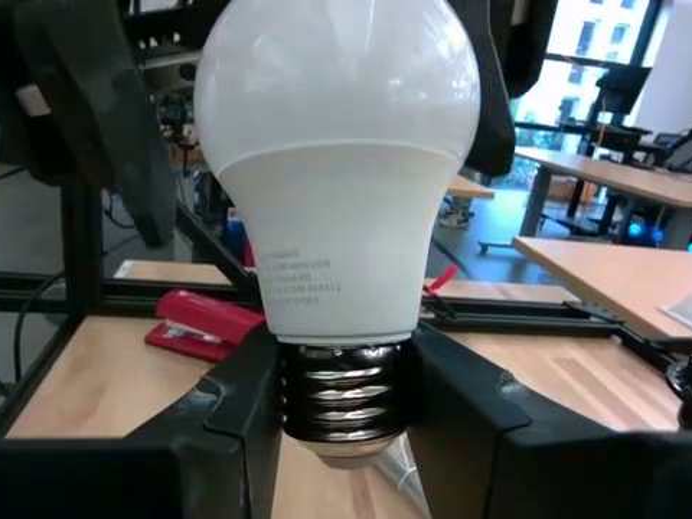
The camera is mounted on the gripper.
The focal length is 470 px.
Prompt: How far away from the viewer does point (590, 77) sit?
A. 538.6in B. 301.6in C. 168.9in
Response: C.

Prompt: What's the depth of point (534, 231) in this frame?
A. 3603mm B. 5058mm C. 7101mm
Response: A.

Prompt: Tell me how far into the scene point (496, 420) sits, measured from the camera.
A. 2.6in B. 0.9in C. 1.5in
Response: A.

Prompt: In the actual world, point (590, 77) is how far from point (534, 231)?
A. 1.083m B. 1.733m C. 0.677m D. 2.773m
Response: B.

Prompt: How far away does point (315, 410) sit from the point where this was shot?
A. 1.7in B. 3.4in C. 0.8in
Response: B.

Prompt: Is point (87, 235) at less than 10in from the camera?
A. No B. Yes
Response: A.

